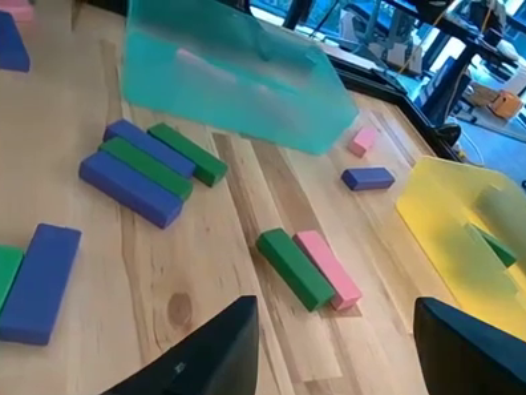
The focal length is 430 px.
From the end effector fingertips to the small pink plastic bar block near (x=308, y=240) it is 26.7 centimeters.
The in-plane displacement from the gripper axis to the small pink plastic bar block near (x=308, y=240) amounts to 0.9 centimeters to the left and 7.7 centimeters down.
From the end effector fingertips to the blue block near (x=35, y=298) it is 19.7 centimeters.
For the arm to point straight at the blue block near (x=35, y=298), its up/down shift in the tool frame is 5.4 centimeters down.
